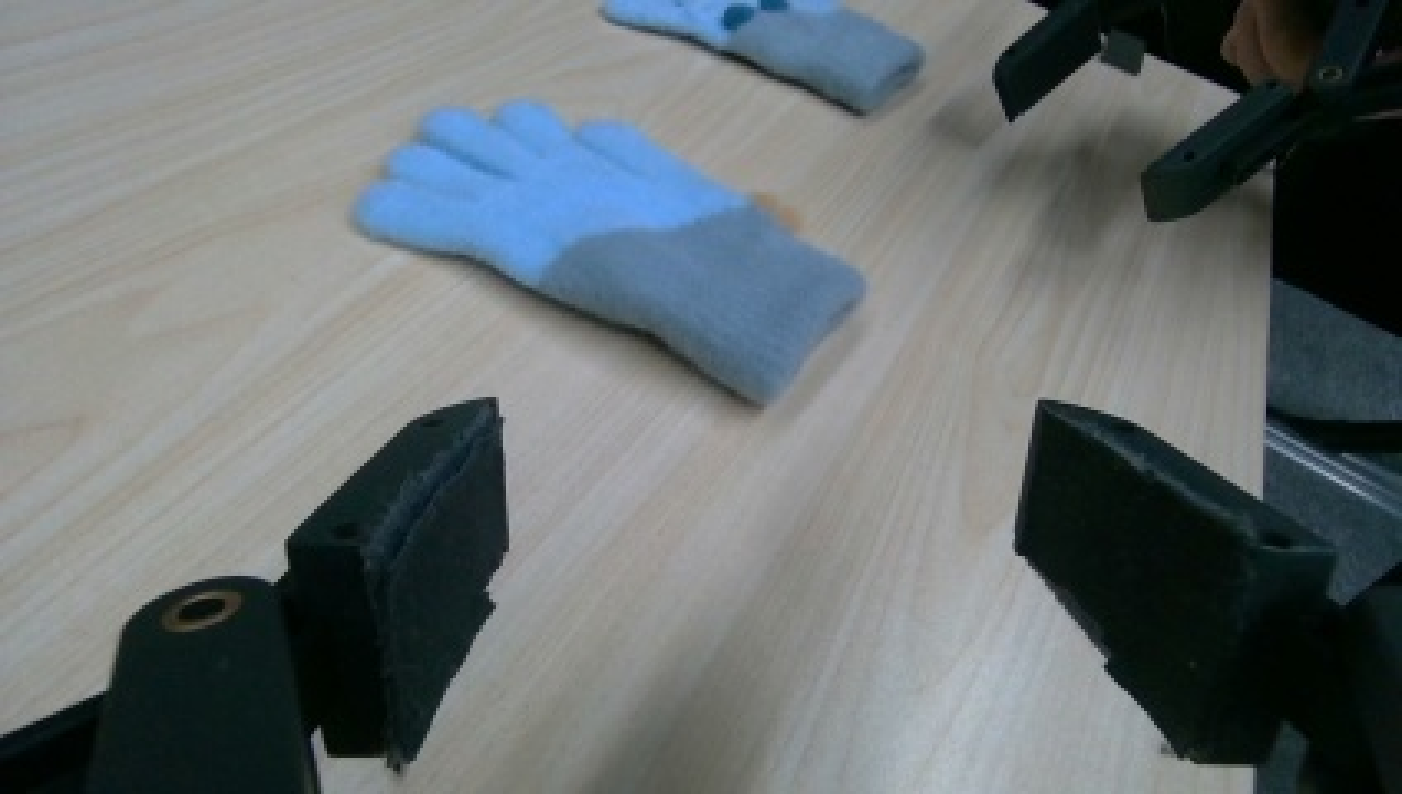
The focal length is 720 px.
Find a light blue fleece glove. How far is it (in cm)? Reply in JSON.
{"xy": [567, 206], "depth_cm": 19.5}
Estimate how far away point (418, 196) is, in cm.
19.2
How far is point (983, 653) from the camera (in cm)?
15.0
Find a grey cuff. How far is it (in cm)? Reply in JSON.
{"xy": [719, 286], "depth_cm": 17.9}
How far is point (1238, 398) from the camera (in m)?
0.219
